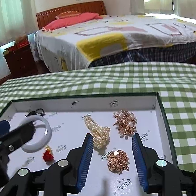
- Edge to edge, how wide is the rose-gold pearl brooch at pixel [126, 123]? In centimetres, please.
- Maybe 3.8 centimetres.
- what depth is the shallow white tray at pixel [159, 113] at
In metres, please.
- Its depth is about 0.207 metres.
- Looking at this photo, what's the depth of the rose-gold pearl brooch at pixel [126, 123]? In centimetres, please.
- Close to 20.5 centimetres.
